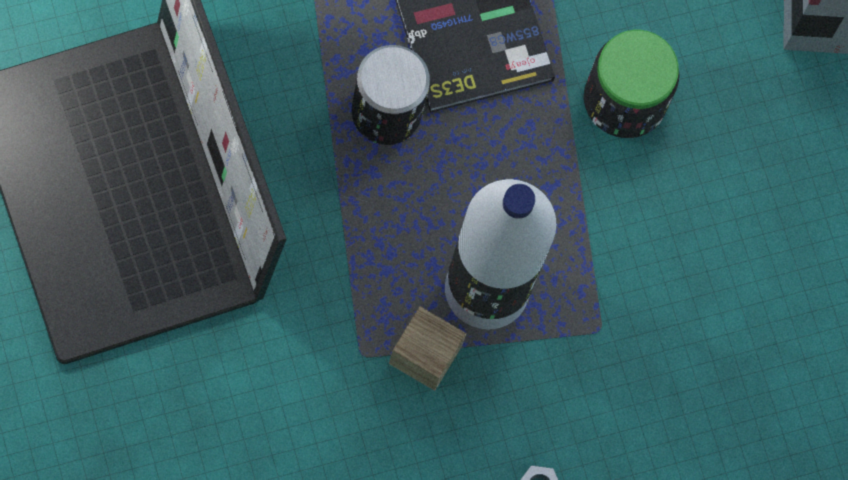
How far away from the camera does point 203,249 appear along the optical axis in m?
3.260

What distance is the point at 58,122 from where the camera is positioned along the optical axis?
3.288 meters

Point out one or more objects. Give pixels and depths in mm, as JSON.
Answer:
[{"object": "block", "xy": [427, 348], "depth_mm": 3204}, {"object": "laptop", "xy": [134, 185], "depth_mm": 3274}]

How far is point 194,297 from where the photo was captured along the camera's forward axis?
324.6cm

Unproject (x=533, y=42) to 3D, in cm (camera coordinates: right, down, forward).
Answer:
(11.6, -20.9, 335.1)

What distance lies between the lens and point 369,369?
325.1cm

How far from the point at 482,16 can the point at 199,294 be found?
0.427m

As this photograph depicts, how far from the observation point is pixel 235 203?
320.9cm

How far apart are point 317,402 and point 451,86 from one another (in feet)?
1.202

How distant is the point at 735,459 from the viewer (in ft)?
10.680

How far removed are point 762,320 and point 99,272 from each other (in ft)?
2.258

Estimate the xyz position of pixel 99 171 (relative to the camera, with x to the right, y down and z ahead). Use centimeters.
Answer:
(-33.5, -7.1, 327.5)

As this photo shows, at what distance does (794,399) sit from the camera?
3.279m

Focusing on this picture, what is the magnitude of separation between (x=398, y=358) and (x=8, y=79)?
19.83 inches

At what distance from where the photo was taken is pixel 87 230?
10.687 feet
